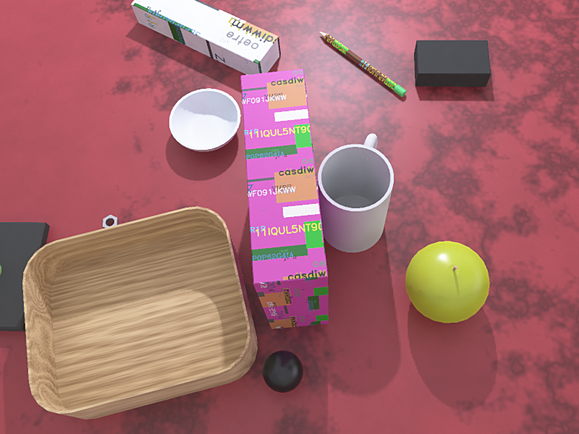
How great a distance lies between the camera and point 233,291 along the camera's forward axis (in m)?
0.625

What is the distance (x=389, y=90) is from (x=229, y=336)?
35.1 centimetres

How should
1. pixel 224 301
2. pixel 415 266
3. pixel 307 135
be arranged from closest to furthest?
pixel 307 135, pixel 415 266, pixel 224 301

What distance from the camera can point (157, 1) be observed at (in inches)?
29.60

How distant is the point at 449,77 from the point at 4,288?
55.6 centimetres

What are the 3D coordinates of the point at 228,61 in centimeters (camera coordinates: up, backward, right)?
(19.5, -73.8, -7.7)

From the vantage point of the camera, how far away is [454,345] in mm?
591

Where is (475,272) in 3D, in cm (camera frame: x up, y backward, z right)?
(-5.2, -54.9, 17.4)

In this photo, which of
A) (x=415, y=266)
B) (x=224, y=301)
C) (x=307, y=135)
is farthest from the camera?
(x=224, y=301)

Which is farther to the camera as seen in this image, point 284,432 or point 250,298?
point 250,298

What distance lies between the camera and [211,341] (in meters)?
0.606

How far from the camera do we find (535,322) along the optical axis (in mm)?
595

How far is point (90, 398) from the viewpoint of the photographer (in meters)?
0.590

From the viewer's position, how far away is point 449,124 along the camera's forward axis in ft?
2.276

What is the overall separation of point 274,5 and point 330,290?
15.70 inches

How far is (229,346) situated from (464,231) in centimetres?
27.9

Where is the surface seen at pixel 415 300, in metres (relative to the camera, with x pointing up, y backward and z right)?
(-0.081, -0.566, 0.122)

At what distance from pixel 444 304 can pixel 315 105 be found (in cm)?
29.7

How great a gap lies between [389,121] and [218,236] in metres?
0.244

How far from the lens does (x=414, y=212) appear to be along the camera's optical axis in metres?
0.652

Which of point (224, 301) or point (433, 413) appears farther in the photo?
point (224, 301)

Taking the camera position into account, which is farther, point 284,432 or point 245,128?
point 284,432

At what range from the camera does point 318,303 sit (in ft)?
1.747
